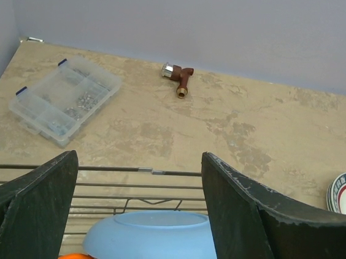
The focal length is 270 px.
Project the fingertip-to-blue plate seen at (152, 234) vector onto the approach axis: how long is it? 0.7 cm
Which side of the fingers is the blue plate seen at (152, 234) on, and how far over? right 0.9 cm
